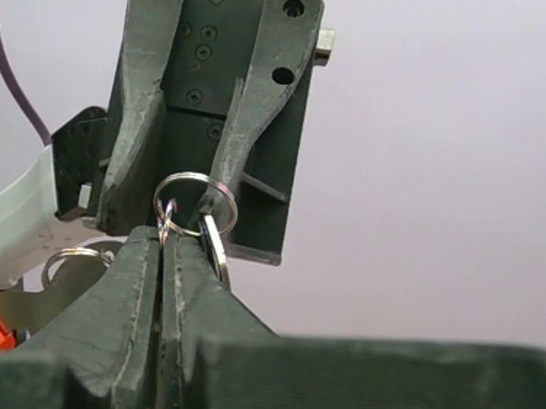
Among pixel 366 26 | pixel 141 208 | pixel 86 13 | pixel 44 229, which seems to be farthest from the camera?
pixel 366 26

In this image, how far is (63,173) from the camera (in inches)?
14.51

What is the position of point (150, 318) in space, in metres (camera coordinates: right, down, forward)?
(-0.018, 0.017, 0.092)

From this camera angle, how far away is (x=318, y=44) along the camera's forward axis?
0.783 feet

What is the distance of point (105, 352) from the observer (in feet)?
0.25

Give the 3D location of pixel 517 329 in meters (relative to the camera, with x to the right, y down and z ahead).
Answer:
(0.296, 0.154, 0.846)

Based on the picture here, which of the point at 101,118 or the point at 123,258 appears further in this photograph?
the point at 101,118

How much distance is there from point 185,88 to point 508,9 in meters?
0.67

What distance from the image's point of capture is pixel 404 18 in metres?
0.77

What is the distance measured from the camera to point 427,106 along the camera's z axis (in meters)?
0.79

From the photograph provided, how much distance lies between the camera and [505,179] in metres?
0.82

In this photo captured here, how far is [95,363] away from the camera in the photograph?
73 mm

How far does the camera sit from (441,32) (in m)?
0.78

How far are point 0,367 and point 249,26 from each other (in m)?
0.22

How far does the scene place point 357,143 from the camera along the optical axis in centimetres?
77.6

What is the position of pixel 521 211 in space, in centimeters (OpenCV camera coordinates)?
(29.8, 0.7, 83.0)

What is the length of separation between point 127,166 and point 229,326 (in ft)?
0.31

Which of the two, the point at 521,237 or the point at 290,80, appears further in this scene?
the point at 521,237

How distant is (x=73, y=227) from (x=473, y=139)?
56.0 cm

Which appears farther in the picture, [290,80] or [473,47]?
[473,47]

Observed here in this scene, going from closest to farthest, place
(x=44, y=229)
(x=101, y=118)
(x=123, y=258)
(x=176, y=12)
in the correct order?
(x=123, y=258)
(x=176, y=12)
(x=101, y=118)
(x=44, y=229)

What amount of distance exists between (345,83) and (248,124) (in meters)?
0.59

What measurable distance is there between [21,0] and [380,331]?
58.3 cm
